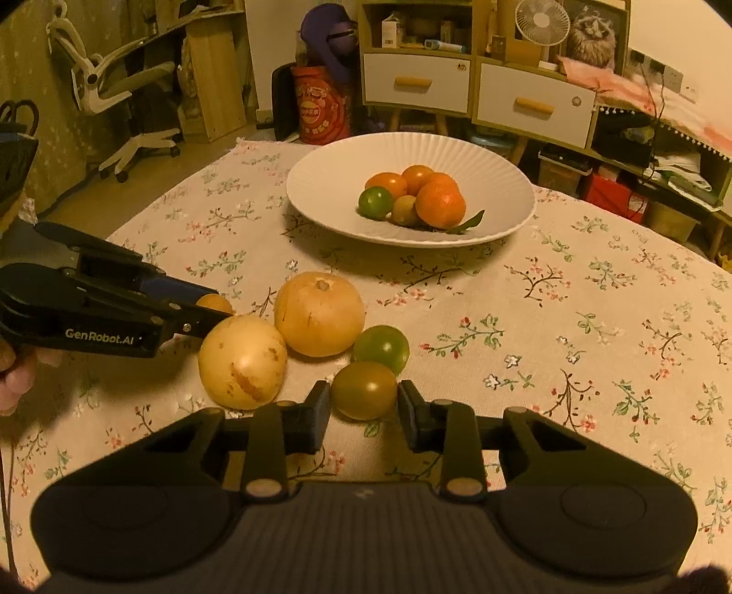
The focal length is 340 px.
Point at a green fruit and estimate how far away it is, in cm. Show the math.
Location: (384, 345)
Endpoints: (357, 338), (409, 355)
Span in the image = √((409 - 357)² + (355 - 338)²) = 55 px
Physical span ≈ 2.9 cm
Depth = focal length × physical span / span in the image = 340 × 2.9 / 55 = 17.9 cm
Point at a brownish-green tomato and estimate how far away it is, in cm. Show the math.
Location: (364, 388)
Endpoints: (363, 361), (363, 420)
Span in the image = 420 - 361 = 59 px
Physical span ≈ 2.7 cm
Depth = focal length × physical span / span in the image = 340 × 2.7 / 59 = 15.6 cm
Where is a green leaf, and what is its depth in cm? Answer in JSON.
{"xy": [474, 221], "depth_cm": 22.3}
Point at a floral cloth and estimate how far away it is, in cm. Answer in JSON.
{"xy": [583, 318], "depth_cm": 20.4}
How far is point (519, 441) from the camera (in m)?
0.070
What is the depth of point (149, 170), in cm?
137.7
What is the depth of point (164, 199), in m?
0.351
